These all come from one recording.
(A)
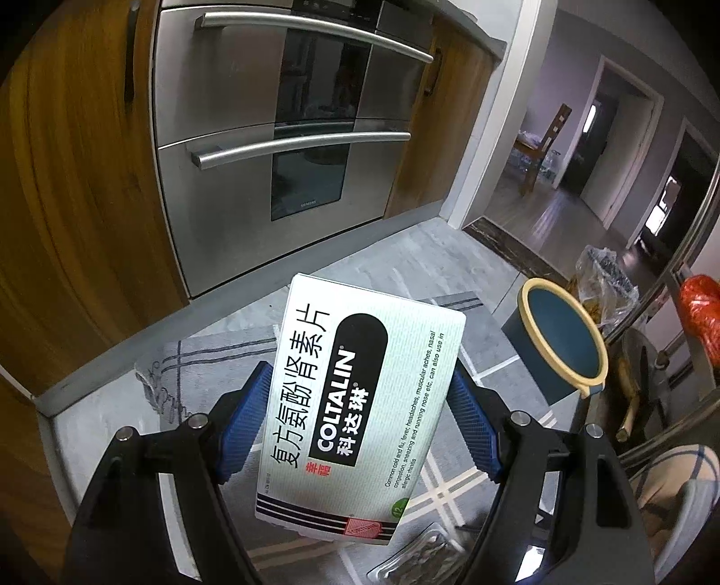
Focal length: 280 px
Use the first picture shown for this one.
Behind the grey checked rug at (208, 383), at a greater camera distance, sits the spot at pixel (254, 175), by 15.1 cm.
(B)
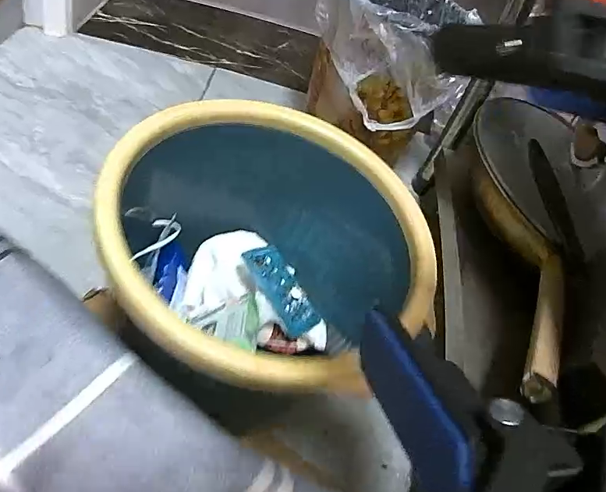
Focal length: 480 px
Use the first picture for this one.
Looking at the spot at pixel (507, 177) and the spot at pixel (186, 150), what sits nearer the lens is the spot at pixel (186, 150).
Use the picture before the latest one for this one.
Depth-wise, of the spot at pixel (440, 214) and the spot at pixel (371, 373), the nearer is the spot at pixel (371, 373).
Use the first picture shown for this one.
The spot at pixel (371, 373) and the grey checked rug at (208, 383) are 26.3 cm apart.
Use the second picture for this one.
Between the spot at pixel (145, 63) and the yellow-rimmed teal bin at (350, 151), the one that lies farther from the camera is the spot at pixel (145, 63).
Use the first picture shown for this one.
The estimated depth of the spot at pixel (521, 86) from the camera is 65.8 cm.
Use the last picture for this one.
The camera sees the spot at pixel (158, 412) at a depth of 26.8 cm.
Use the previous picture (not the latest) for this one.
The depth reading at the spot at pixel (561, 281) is 105.4 cm.
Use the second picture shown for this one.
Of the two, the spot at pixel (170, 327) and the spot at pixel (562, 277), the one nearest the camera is the spot at pixel (170, 327).
